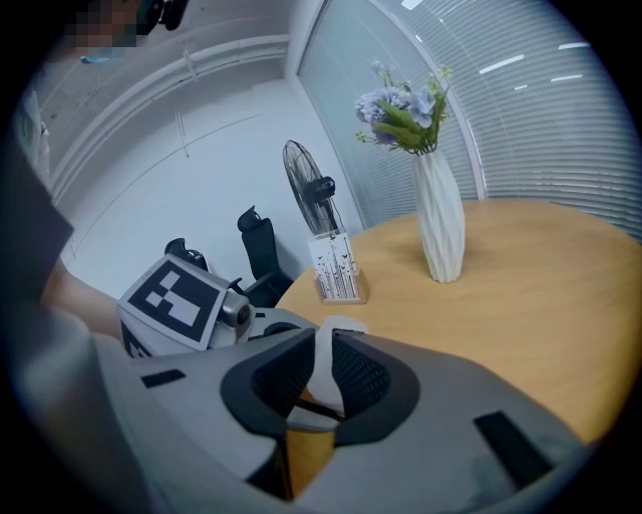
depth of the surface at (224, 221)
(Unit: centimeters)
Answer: Around 136.1 centimeters.
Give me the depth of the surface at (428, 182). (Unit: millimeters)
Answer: Around 169 millimeters.
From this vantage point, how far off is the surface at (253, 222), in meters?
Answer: Around 1.231 meters.
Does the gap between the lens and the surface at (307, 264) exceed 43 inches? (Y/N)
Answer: Y.
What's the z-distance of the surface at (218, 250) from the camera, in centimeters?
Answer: Around 138.8 centimeters.
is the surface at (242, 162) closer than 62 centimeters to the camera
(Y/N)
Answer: N.
